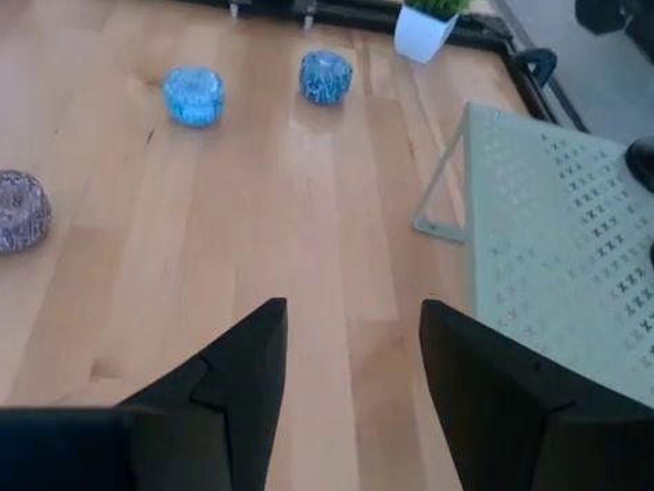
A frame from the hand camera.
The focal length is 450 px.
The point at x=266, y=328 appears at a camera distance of 8.5cm.
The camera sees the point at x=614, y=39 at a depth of 301.1cm.
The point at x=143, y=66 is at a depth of 51.8cm.
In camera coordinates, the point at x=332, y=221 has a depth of 43.0cm.
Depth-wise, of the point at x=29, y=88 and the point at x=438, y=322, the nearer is the point at x=438, y=322.
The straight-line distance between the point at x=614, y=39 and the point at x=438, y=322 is 376.6cm.
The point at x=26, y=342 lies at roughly 30.8cm from the camera.
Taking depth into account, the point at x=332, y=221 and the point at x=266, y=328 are 34.7cm apart.
